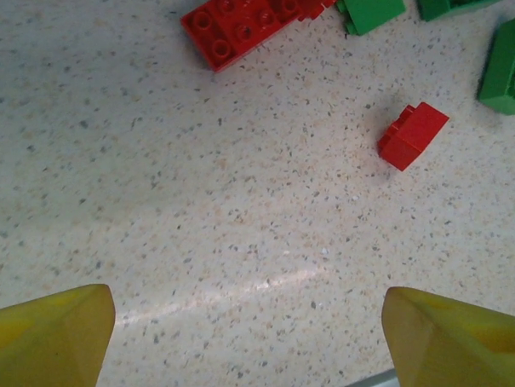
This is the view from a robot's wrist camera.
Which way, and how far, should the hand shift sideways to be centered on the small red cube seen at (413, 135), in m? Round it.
0.10m right
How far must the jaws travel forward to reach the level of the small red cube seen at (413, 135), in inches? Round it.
5in
